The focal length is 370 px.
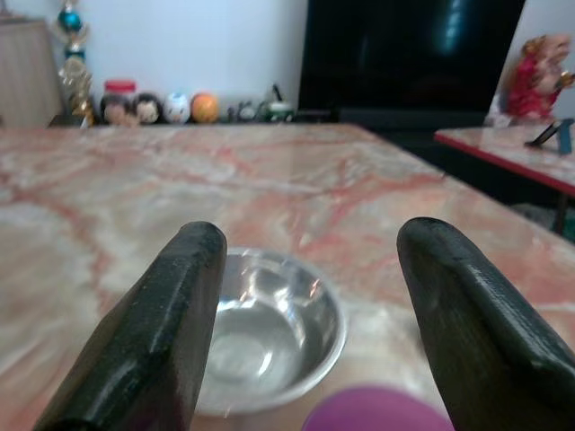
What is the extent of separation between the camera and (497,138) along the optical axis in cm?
94.1

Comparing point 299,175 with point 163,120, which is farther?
point 163,120

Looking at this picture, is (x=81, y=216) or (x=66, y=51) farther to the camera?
(x=66, y=51)

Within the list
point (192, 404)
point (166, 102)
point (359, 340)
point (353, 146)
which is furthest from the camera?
point (166, 102)

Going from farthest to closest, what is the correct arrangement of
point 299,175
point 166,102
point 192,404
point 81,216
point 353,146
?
point 166,102, point 353,146, point 299,175, point 81,216, point 192,404

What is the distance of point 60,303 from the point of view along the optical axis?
30.0 centimetres

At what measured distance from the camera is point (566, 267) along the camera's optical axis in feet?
1.366

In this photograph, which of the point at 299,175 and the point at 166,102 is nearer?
the point at 299,175

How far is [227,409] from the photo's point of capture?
185 millimetres

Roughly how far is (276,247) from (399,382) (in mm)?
189

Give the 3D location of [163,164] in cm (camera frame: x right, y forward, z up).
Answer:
(-20.5, 59.1, 8.0)

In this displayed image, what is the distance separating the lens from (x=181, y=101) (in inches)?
52.58

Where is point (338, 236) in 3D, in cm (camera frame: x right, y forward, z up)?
(5.9, 43.3, -2.8)

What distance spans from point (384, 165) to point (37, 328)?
0.576m

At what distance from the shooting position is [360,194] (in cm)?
54.9

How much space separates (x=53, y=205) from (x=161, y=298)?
0.469 m

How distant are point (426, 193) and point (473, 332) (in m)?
0.546

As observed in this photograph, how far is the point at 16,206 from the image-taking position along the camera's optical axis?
437 millimetres

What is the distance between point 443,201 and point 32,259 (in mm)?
531

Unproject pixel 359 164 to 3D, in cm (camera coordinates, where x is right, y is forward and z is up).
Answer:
(13.2, 66.9, 9.0)

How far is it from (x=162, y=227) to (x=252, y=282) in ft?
0.570

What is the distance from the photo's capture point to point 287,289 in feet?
0.953

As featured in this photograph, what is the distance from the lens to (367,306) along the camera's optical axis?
327 millimetres
